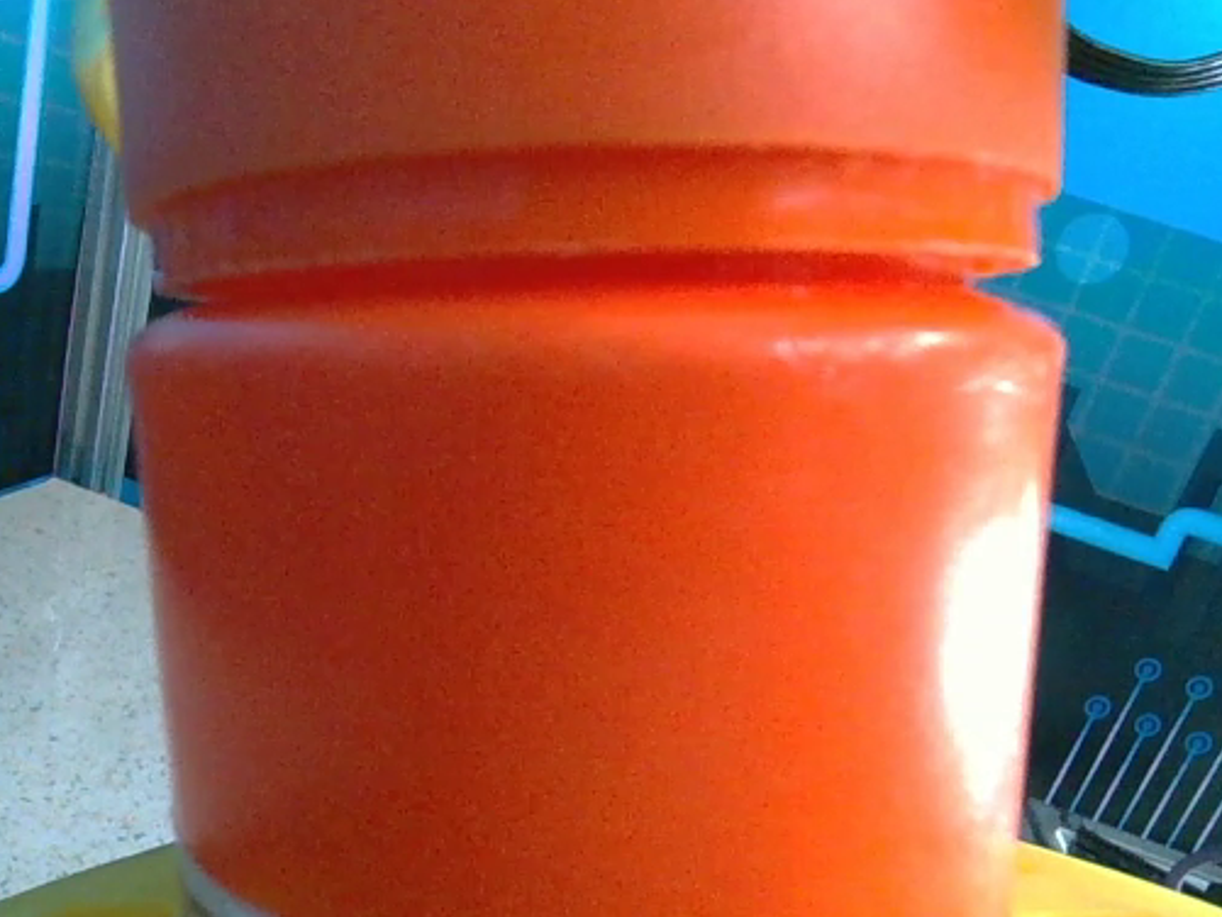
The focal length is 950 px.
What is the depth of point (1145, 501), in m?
0.63
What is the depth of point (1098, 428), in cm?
62.7
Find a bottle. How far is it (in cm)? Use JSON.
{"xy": [593, 664], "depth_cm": 4.5}
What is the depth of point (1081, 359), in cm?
61.8
